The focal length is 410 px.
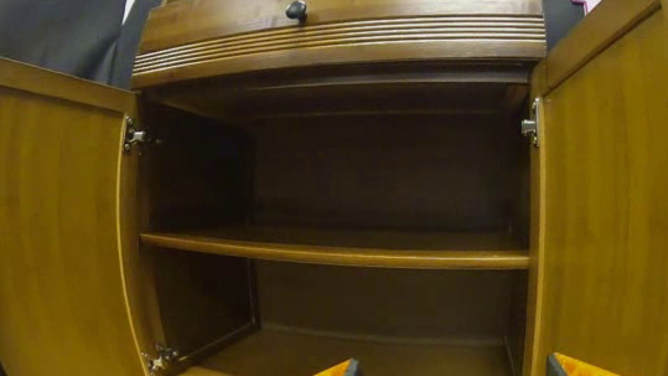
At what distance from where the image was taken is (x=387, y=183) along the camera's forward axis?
794 millimetres

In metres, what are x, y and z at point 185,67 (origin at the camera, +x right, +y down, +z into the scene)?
(-0.219, -0.184, 0.513)

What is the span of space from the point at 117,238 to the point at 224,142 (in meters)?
0.335

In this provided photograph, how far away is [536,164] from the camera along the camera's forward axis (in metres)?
0.381

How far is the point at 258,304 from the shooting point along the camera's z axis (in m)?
0.901

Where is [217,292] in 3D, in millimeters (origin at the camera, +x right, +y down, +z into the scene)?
(-244, 233, 758)

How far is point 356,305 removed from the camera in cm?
83.4

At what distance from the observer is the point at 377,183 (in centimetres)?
80.2

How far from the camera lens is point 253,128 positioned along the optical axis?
0.887m

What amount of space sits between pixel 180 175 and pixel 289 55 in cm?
33.3

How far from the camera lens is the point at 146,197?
0.587 m

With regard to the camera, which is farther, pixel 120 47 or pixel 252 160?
pixel 120 47

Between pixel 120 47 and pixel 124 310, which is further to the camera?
pixel 120 47

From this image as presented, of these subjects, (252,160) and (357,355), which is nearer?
(357,355)

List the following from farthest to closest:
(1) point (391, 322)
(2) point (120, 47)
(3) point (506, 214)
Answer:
(2) point (120, 47), (1) point (391, 322), (3) point (506, 214)

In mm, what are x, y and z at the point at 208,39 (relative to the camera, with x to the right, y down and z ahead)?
(-188, -228, 507)

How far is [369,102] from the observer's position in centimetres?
60.2

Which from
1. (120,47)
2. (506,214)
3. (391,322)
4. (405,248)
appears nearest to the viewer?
(405,248)

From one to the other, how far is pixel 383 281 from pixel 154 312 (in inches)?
18.46

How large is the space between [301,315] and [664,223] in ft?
2.732

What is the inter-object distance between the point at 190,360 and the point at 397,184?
55.6cm

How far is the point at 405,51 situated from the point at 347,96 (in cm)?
16.0

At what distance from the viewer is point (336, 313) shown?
84.9 cm
